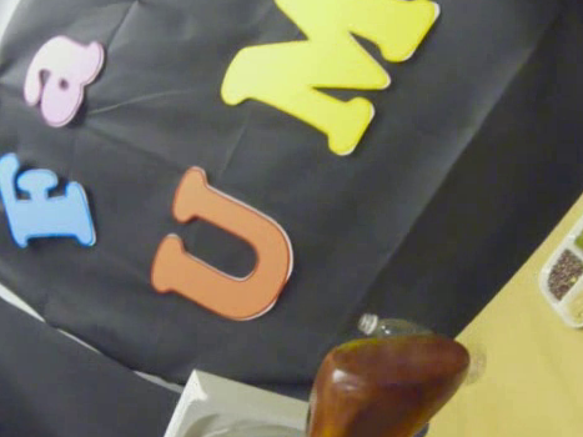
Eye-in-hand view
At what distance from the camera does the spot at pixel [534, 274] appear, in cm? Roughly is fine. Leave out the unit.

58

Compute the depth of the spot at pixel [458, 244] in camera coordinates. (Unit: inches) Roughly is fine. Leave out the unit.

27

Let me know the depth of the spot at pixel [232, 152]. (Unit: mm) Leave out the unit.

787

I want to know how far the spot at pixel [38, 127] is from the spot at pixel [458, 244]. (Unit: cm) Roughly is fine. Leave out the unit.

104

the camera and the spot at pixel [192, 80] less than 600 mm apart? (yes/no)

no

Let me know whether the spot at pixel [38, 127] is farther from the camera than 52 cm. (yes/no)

yes

